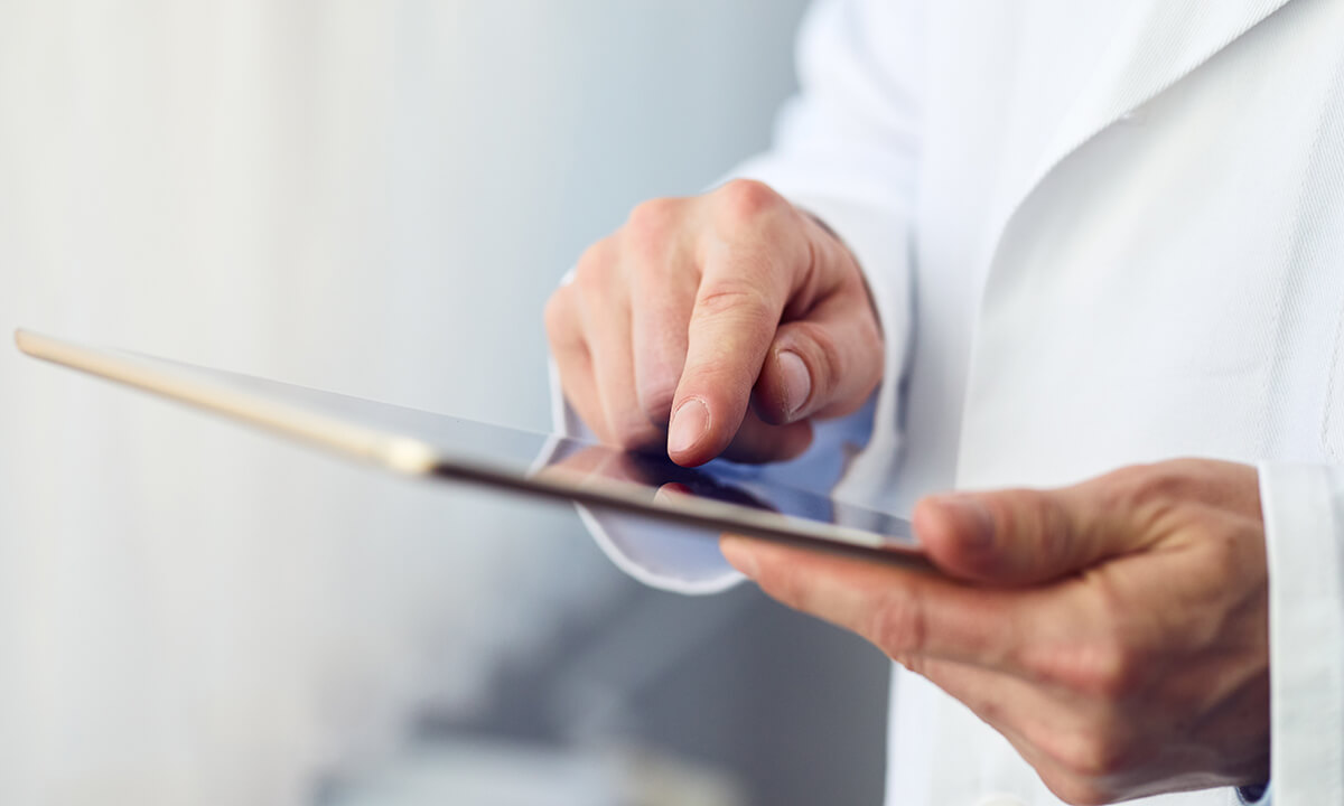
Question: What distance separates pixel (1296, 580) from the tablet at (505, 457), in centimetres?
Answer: Approximately 25.3 centimetres.

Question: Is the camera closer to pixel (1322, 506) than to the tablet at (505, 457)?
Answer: No

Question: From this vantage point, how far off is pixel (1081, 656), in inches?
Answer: Its depth is about 13.4 inches.

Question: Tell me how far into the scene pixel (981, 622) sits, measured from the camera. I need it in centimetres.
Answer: Around 34.2 centimetres.

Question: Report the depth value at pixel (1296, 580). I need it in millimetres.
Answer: Roughly 361 millimetres from the viewpoint.

